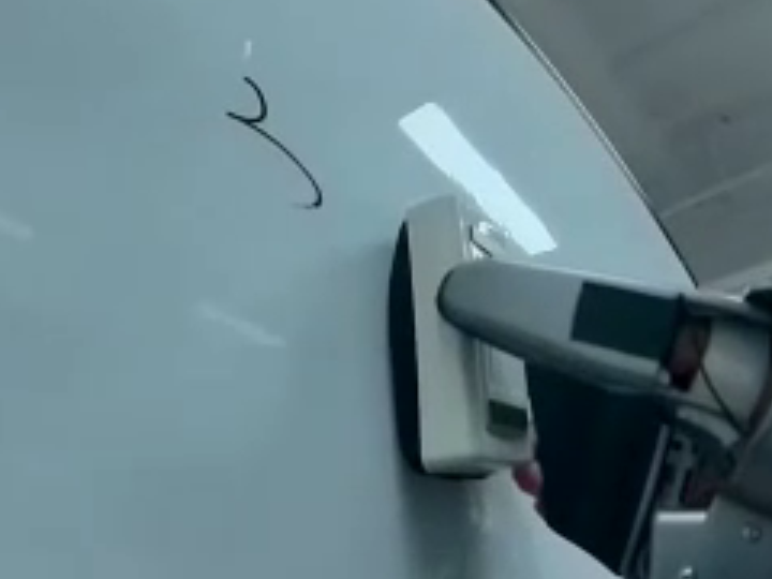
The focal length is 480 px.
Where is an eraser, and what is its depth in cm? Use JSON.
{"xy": [451, 342], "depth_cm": 17.4}
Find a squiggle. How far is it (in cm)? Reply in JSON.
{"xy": [271, 146], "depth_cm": 18.1}
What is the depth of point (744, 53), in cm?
143.8
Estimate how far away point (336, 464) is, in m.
0.165
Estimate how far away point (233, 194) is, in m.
0.164
